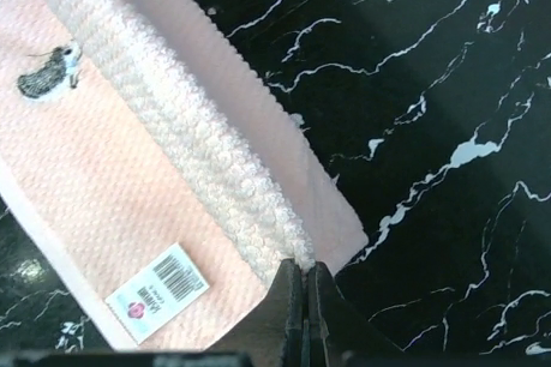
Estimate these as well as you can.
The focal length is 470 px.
The real-world width of the smooth white printed label at [171, 283] is close to 0.030 m.
Measured end to end, the smooth white printed label at [171, 283] is approximately 0.051 m.
The z-distance from the camera to the towel at [129, 137] is 0.263 m.
The smooth white printed label at [171, 283] is at a depth of 0.251 m.
